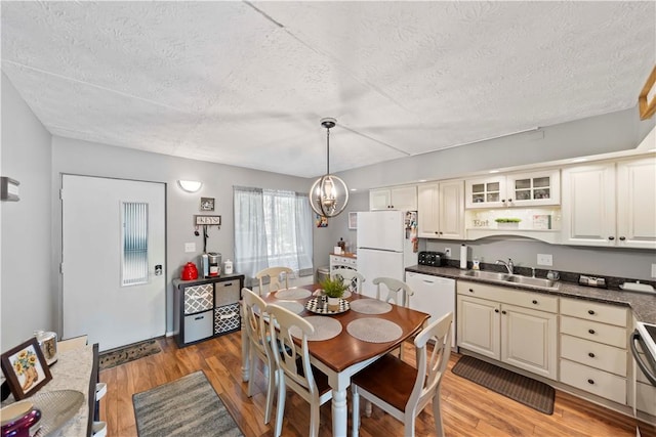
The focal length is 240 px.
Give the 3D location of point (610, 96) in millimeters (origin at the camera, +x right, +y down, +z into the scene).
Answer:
(2130, -920, 1835)

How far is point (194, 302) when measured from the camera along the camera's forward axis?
310 cm

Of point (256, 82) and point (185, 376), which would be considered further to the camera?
point (185, 376)

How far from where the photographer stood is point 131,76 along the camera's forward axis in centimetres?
153

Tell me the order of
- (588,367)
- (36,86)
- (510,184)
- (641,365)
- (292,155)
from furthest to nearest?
1. (292,155)
2. (510,184)
3. (588,367)
4. (36,86)
5. (641,365)

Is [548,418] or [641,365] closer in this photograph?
[641,365]

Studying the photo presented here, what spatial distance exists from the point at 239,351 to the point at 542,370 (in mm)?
3114

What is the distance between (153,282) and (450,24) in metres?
3.86

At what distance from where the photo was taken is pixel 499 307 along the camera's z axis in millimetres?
2477

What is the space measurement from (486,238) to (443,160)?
1.13 m

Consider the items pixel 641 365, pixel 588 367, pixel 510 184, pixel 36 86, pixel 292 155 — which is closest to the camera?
pixel 641 365

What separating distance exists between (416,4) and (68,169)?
11.7 feet

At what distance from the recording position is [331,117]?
2.14 meters

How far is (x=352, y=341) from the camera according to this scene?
160cm

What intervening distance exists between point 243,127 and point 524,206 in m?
3.02

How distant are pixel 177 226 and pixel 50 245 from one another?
1.15 metres

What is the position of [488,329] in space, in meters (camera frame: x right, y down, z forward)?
(1.69, 1.17, 2.56)

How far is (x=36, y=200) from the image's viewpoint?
2037 mm

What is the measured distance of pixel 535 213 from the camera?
8.60 ft

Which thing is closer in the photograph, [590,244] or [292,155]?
[590,244]

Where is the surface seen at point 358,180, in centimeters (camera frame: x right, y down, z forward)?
(52, -66, 421)

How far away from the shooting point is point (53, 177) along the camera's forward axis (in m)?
2.54

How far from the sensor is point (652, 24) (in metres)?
1.15
